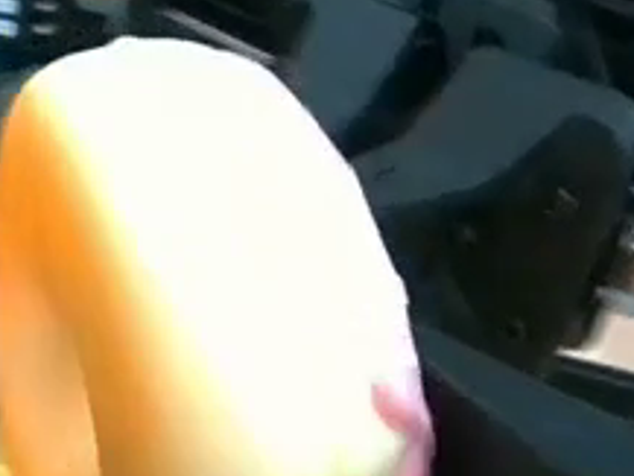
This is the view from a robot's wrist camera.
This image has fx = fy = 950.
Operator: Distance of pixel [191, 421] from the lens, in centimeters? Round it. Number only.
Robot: 8
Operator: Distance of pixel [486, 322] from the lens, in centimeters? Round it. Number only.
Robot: 17
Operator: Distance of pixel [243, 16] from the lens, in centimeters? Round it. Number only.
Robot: 22
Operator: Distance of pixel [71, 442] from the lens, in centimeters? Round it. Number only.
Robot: 10
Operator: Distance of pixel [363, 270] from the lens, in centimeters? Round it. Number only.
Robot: 9
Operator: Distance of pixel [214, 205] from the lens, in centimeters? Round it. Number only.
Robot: 9
